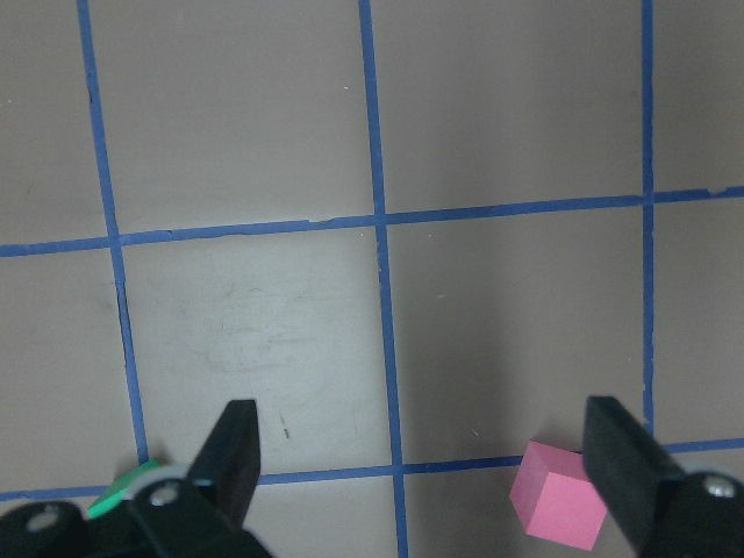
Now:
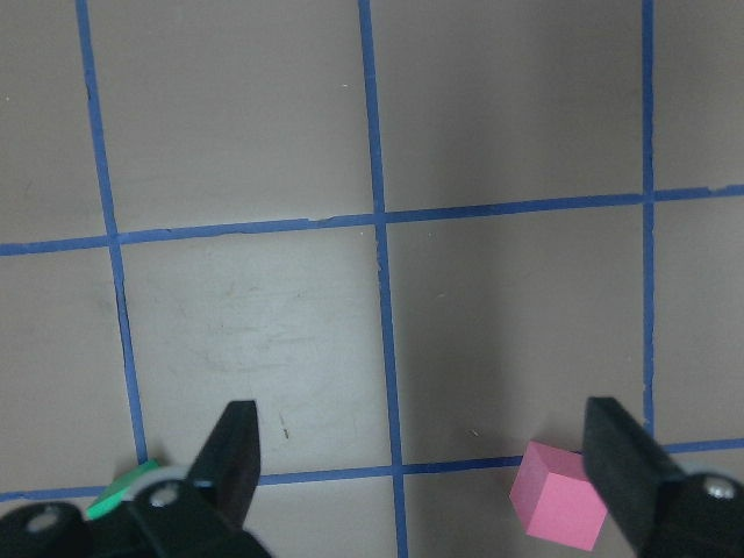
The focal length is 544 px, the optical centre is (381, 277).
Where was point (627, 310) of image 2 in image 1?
[626, 311]
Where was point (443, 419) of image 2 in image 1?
[443, 419]
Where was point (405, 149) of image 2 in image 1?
[405, 150]
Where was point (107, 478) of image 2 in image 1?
[108, 477]
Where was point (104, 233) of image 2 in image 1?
[105, 234]
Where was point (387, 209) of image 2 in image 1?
[388, 211]
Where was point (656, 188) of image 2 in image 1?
[655, 190]
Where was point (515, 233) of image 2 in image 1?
[515, 234]
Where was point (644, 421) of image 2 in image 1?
[644, 420]
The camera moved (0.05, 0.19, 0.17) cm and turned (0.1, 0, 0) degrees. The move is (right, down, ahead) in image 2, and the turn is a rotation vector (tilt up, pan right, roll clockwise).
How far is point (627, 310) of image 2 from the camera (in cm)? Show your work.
In image 1: (626, 311)
Lens distortion: small
Corrected for the turn = (626, 311) rotated by (-0.1, 0, 0) degrees = (626, 312)
Disparity in y = 312 - 310 = 2 px, too small to triangulate
Depth ≈ 49.0 cm
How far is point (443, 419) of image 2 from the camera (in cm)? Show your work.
In image 1: (443, 419)
Lens distortion: small
Corrected for the turn = (443, 419) rotated by (-0.1, 0, 0) degrees = (443, 420)
Disparity in y = 420 - 419 = 1 px, too small to triangulate
Depth ≈ 50.1 cm
